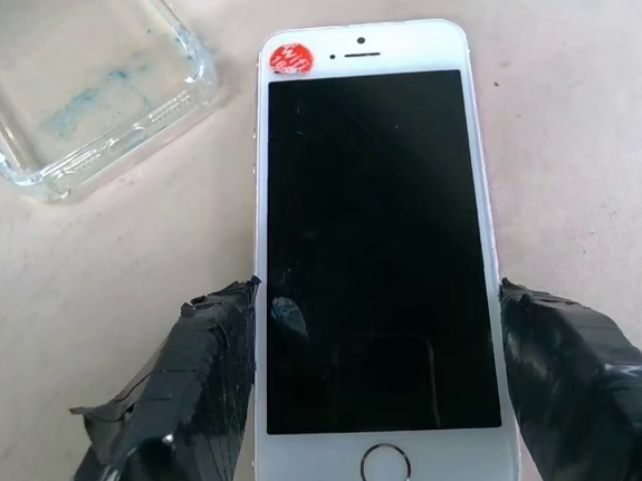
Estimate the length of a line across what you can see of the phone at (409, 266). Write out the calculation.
Physical size ≈ 5.5 cm
Endpoints: (258, 277), (497, 261)
Size in the image = √((497 − 258)² + (277 − 261)²) = 240 px
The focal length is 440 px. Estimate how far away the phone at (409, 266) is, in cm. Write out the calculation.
Depth = focal length × physical size / size in the image = 440 × 5.5 / 240 = 10.1 cm
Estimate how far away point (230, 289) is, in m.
0.10
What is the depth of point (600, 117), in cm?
12.0
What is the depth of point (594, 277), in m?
0.11
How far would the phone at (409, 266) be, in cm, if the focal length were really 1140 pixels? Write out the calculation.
Depth = focal length × physical size / size in the image = 1140 × 5.5 / 240 = 26.1 cm
